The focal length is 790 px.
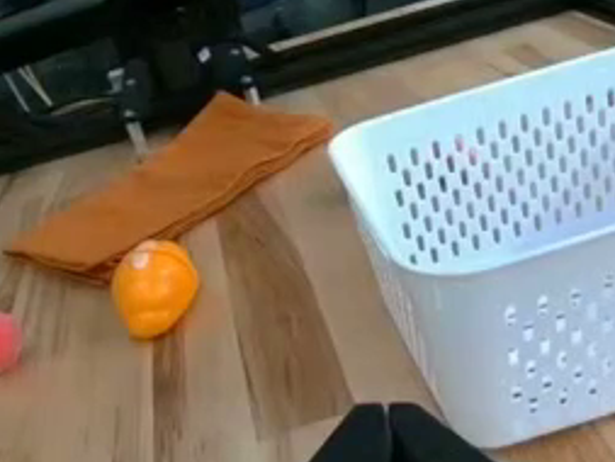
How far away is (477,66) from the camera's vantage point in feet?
2.214

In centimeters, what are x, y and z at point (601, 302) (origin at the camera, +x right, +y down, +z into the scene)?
(9.6, 2.4, 25.6)

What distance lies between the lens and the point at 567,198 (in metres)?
0.396

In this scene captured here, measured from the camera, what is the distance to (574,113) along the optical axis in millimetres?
380

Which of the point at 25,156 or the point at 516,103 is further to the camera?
the point at 25,156

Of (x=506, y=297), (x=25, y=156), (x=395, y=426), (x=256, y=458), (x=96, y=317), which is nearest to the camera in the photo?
(x=395, y=426)

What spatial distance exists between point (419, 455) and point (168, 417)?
28.1cm

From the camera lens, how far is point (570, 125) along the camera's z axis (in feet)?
1.254

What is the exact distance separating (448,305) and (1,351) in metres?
0.263

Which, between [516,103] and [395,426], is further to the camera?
[516,103]

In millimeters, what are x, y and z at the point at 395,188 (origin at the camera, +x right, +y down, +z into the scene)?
(41, -19, 377)

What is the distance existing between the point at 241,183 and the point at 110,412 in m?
0.223

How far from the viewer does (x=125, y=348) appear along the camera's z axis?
0.408 metres

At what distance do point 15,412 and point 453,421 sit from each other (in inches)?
8.55

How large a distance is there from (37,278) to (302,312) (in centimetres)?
20.3

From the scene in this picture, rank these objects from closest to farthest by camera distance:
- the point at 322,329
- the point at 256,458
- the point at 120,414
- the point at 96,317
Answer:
the point at 256,458
the point at 120,414
the point at 322,329
the point at 96,317

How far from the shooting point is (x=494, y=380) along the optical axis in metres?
0.266

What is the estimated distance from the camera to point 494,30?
751 mm

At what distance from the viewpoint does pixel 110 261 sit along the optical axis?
18.79 inches

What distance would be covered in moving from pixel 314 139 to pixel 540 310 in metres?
0.359

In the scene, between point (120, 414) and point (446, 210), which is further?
point (446, 210)

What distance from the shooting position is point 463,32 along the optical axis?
29.60 inches

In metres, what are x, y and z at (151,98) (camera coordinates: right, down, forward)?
(-0.138, -0.116, 0.716)
